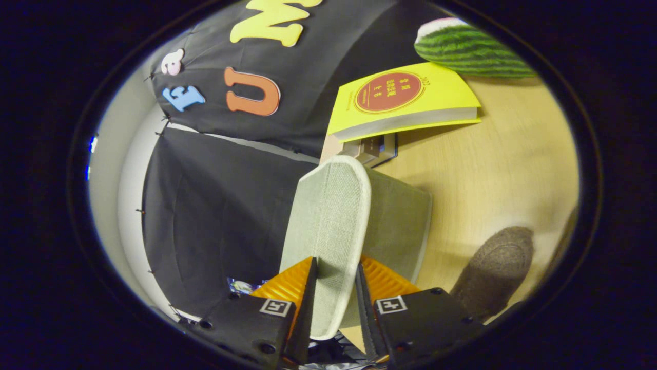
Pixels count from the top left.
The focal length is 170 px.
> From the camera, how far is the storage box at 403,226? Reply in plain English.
About 0.177 metres from the camera.
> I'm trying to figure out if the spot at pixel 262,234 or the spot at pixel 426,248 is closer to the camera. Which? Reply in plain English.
It looks like the spot at pixel 426,248 is nearer.
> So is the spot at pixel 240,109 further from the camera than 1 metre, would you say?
no
